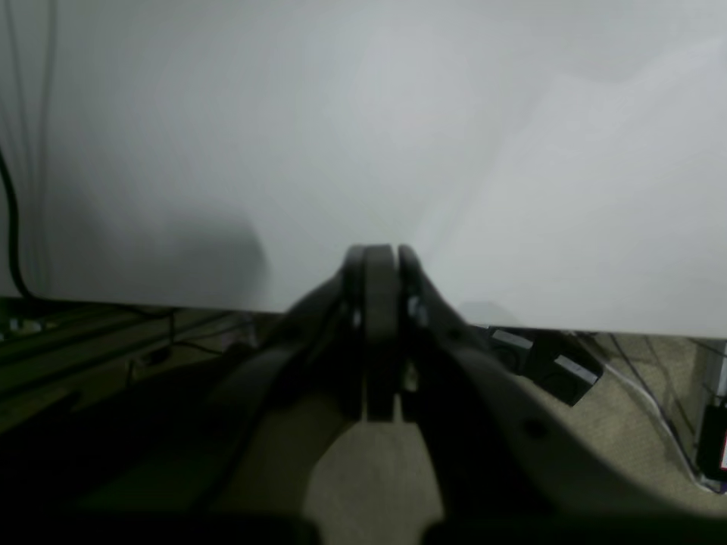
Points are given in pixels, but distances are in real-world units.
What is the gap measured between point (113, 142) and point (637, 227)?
0.913 ft

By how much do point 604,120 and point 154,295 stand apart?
0.259m

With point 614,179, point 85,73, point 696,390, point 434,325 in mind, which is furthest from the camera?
point 696,390

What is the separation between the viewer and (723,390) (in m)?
0.693

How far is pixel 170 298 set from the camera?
255 mm

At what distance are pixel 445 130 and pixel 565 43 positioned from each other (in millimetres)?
57

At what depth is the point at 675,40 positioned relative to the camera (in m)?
0.153

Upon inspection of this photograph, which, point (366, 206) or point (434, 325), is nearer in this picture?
point (434, 325)

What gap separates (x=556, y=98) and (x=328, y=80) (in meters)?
0.102

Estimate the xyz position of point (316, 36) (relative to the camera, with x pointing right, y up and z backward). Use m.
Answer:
(-0.022, 0.109, -0.191)

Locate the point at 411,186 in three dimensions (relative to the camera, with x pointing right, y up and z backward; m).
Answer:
(0.023, 0.041, -0.196)

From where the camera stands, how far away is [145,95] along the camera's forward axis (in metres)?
0.230

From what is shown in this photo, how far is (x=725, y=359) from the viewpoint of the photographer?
0.699 m

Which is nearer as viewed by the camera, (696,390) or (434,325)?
(434,325)

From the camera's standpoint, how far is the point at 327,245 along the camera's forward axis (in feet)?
0.698

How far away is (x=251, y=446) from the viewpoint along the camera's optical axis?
0.202 ft

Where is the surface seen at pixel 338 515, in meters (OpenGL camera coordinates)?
(-0.065, -0.651, -1.092)

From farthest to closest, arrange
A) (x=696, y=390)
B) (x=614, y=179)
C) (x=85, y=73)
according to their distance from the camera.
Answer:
1. (x=696, y=390)
2. (x=85, y=73)
3. (x=614, y=179)

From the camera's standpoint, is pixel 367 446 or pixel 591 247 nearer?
pixel 591 247

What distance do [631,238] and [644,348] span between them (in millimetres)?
807

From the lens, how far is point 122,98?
0.773ft

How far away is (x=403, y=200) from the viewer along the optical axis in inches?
7.82

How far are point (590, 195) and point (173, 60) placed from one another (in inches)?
8.55
